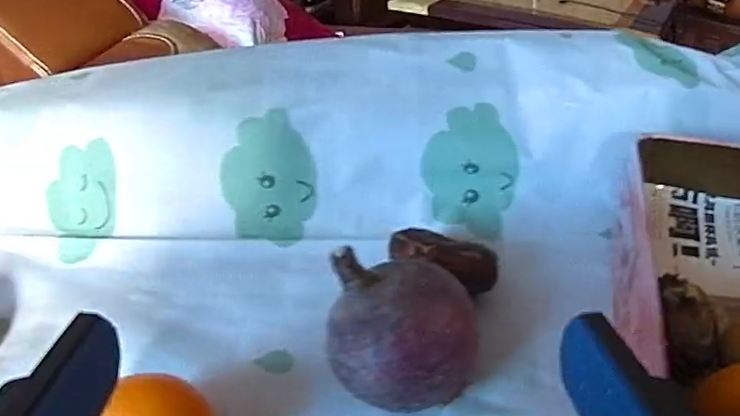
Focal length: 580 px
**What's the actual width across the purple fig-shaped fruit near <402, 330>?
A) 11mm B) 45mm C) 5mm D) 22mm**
B)

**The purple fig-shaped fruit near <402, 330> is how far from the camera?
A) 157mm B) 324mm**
A)

